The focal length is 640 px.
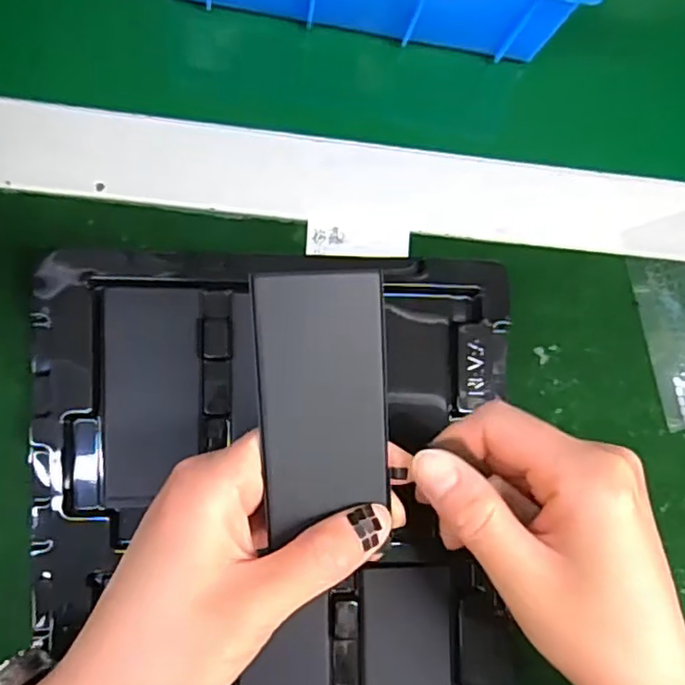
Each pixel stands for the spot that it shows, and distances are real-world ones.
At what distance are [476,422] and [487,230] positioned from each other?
0.130 metres

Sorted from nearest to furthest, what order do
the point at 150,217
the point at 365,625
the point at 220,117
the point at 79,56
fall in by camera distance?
the point at 365,625, the point at 150,217, the point at 79,56, the point at 220,117

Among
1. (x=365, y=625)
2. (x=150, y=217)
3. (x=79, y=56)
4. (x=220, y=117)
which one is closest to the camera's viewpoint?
(x=365, y=625)

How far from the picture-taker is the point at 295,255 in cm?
31.6

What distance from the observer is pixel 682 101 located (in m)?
0.519

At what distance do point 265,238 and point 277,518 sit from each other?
0.151 m

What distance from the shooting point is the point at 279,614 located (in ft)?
0.638

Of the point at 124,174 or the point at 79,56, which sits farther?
the point at 79,56

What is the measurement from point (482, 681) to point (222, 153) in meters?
0.280

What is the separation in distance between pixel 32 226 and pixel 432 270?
18.7 centimetres

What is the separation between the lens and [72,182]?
0.994ft

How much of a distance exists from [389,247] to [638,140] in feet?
1.085

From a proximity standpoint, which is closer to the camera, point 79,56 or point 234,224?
point 234,224

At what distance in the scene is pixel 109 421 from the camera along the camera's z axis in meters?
0.284

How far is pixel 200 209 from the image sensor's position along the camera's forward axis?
12.28 inches

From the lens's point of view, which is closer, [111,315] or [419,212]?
[111,315]

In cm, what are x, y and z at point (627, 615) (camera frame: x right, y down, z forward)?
(9.3, 8.9, 20.0)

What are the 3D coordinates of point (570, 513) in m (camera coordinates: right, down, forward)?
(0.075, 0.057, 0.206)

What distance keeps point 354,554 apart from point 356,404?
51 mm

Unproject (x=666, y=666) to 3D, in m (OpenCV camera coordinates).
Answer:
(0.108, 0.108, 0.203)

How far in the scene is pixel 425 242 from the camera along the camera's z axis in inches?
12.86

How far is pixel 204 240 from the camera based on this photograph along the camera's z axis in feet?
1.027

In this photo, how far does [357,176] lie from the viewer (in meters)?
0.322
